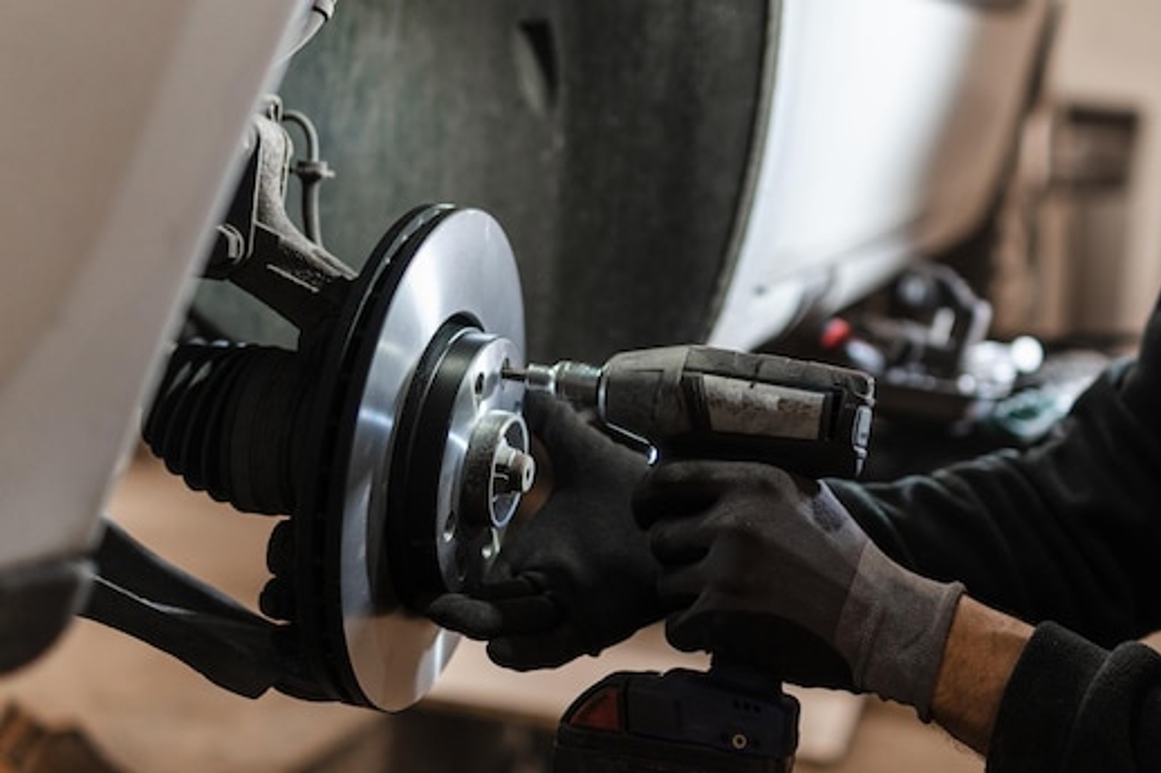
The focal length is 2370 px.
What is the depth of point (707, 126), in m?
1.560
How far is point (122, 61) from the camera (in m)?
0.938
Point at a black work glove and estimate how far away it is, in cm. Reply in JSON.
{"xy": [790, 581], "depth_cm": 119.8}
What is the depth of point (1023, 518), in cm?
150.7
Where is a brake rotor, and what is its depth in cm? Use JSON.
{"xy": [409, 453], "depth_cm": 121.5}
